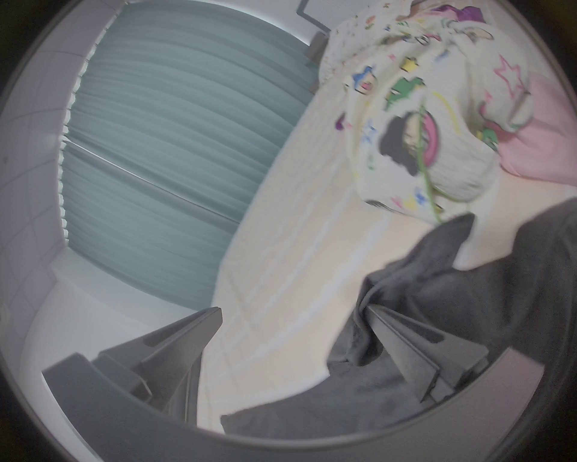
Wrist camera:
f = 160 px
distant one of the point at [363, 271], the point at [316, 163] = point at [316, 163]
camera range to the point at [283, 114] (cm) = 108.9
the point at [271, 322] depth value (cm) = 24.4
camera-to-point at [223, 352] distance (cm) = 38.6
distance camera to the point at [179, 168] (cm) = 111.5
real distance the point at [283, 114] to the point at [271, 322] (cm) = 139.8
